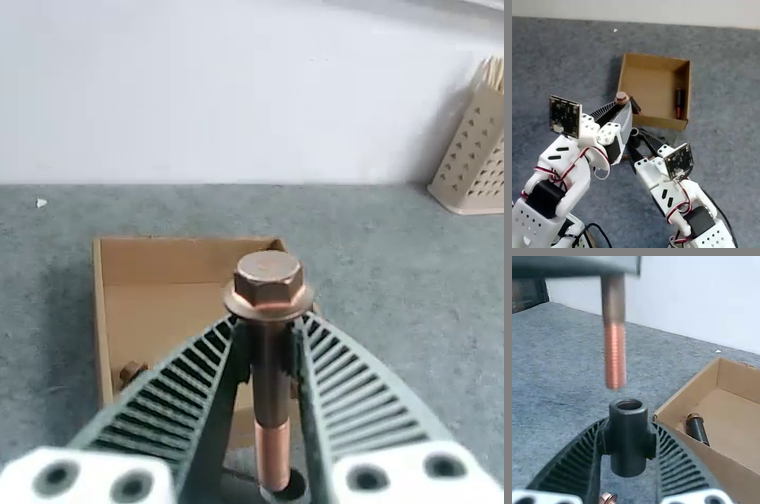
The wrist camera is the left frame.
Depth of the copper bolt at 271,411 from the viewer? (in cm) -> 12.5
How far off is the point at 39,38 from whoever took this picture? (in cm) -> 38.6
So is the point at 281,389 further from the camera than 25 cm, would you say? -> no
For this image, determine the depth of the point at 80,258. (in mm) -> 400
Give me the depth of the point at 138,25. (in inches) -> 15.9
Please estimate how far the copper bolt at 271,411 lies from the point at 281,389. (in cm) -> 0.7
